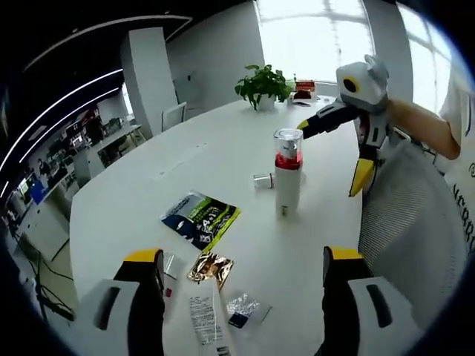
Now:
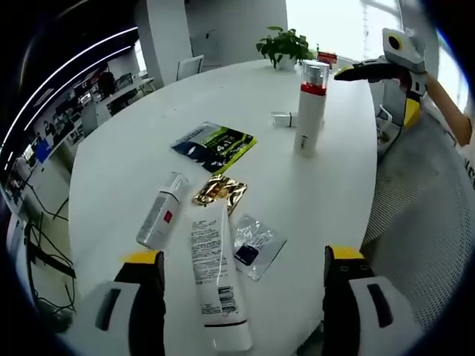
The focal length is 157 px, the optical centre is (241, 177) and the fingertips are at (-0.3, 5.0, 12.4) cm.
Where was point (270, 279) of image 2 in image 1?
[261, 339]
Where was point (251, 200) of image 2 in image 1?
[239, 274]
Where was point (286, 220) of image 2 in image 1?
[271, 289]
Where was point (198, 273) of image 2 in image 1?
[199, 337]
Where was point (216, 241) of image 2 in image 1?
[211, 314]
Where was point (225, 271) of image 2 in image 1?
[220, 336]
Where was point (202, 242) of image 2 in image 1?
[199, 315]
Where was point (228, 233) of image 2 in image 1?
[220, 304]
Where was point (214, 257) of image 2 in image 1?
[210, 326]
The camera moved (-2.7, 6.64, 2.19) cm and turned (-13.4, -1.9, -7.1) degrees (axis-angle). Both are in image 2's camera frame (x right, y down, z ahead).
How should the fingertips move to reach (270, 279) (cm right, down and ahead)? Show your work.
Match in image 1: (261, 339)
Lens distortion: too large to triangulate
Depth ≈ 14.5 cm
Right of the camera ≈ 3.3 cm
Down from the camera ≈ 11.5 cm
From the fingertips = (right, down, depth) − fingertips = (3.3, 11.5, 14.5) − (-0.3, 5.0, 12.4) = (3.6, 6.5, 2.1) cm
Between the fingers? no
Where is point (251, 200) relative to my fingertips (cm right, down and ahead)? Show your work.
Match in image 1: (239, 274)
Lens distortion: too large to triangulate
Depth ≈ 21.9 cm
Right of the camera = (x − centre x) × depth ÷ focal length = (251 − 241) × 21.9 ÷ 157 = 1.4 cm
Down from the camera = (y − centre y) × depth ÷ focal length = (200 − 177) × 21.9 ÷ 157 = 3.2 cm
From the fingertips = (right, down, depth) − fingertips = (1.4, 3.2, 21.9) − (-0.3, 5.0, 12.4) = (1.7, -1.8, 9.5) cm
Between the fingers? no
